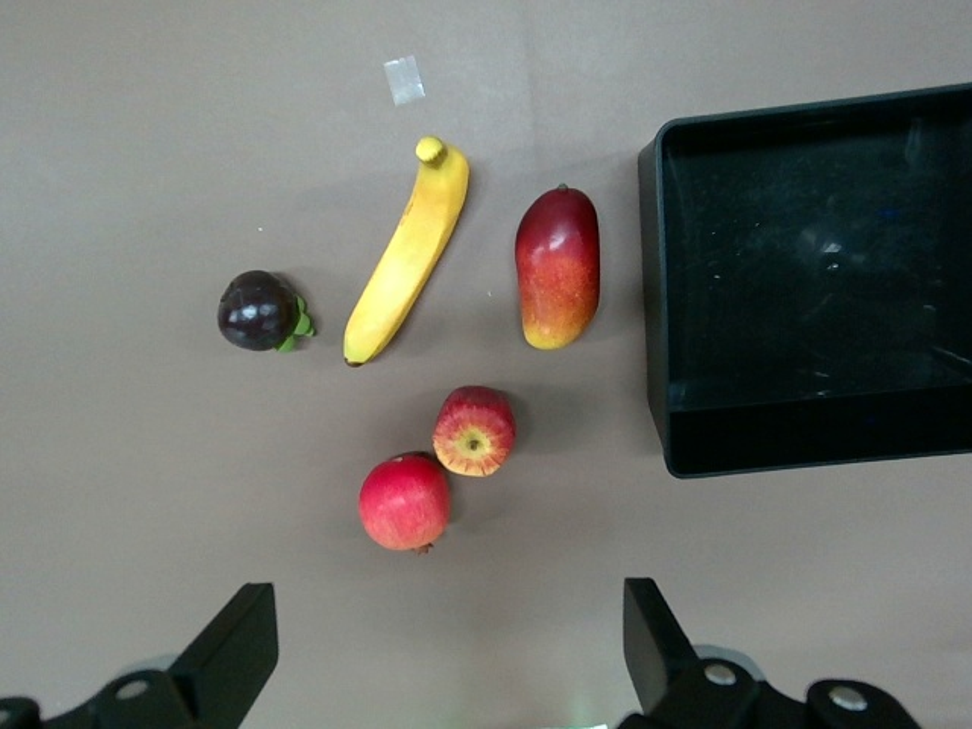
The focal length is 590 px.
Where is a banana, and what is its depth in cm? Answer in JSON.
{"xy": [430, 216], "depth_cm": 43.2}
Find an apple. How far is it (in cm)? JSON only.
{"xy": [474, 433], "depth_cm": 45.9}
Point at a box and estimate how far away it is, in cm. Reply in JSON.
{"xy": [808, 228], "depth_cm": 45.7}
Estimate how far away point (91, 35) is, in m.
0.435
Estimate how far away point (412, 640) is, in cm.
59.7
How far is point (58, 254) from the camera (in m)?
0.486
